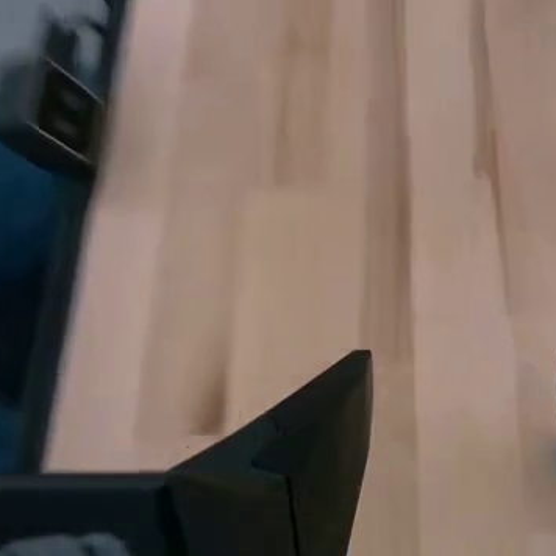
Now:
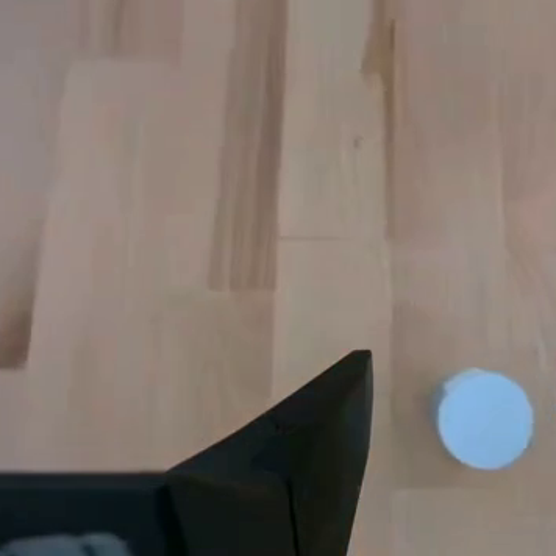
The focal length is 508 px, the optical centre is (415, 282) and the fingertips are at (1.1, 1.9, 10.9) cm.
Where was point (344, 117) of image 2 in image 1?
[461, 212]
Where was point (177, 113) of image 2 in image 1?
[328, 225]
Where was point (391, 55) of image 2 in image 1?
[495, 158]
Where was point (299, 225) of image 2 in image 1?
[431, 307]
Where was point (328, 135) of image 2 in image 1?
[450, 228]
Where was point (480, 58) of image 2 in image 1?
out of view
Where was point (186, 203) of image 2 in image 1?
[340, 297]
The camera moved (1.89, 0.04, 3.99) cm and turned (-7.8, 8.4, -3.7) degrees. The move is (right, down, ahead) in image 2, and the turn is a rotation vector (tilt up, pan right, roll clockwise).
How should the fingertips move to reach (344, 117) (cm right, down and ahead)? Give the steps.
Same point in image 1: (461, 212)
Lens distortion: small
With the camera's turn undone = (461, 212) rotated by (7.8, -8.4, 3.7) degrees = (393, 141)
Parallax in x = 393 - 344 = 49 px
Pixels from centre = 393 - 415 = -22 px
Depth = (focal length * move right - pixels from centre * move ahead) / parallax = (508 * 1.89 - (-22) * 3.99) / 49 = (960.12 - (-87.78)) / 49 = 1047.9 / 49 = 21.4 cm
Right of the camera = (x - centre x) * depth / focal length = (344 - 415) * 21.4 / 508 = -3.0 cm
Down from the camera = (y - centre y) * depth / focal length = (117 - 282) * 21.4 / 508 = -7.0 cm
From the fingertips = (right, down, depth) - fingertips = (-3.0, -7.0, 21.4) - (1.1, 1.9, 10.9) = (-4.1, -8.9, 10.5) cm
Is that point where the fingertips would close? no
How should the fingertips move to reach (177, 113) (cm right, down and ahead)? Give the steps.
Same point in image 1: (328, 225)
Lens distortion: small
With the camera's turn undone = (328, 225) rotated by (7.8, -8.4, 3.7) degrees = (252, 141)
Parallax in x = 252 - 177 = 75 px
Pixels from centre = 252 - 415 = -163 px
Depth = (focal length * move right - pixels from centre * move ahead) / parallax = (508 * 1.89 - (-163) * 3.99) / 75 = (960.12 - (-650.37)) / 75 = 1610.49 / 75 = 21.5 cm
Right of the camera = (x - centre x) * depth / focal length = (177 - 415) * 21.5 / 508 = -10.1 cm
Down from the camera = (y - centre y) * depth / focal length = (113 - 282) * 21.5 / 508 = -7.2 cm
From the fingertips = (right, down, depth) - fingertips = (-10.1, -7.2, 21.5) - (1.1, 1.9, 10.9) = (-11.2, -9.1, 10.6) cm
Is that point where the fingertips would close? no
